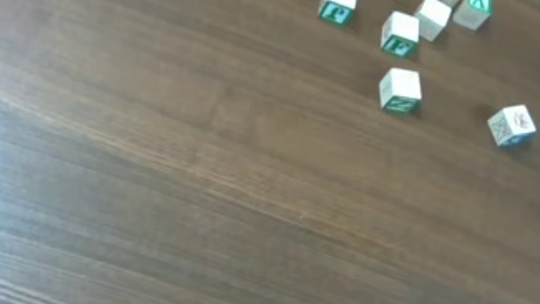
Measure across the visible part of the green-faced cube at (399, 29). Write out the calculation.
Actual size ≈ 4.4 cm
Opposite edges: (399, 12), (399, 55)
Apparent size = 55 - 12 = 43 px
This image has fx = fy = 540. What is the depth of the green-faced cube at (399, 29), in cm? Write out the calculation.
Distance = focal length · actual size / apparent size = 540 · 4.4 / 43 = 55.3 cm
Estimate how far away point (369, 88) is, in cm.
54.6
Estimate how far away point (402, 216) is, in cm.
49.6
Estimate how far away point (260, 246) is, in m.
0.443
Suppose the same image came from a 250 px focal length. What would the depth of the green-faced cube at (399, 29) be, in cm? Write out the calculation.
Distance = focal length · actual size / apparent size = 250 · 4.4 / 43 = 25.6 cm
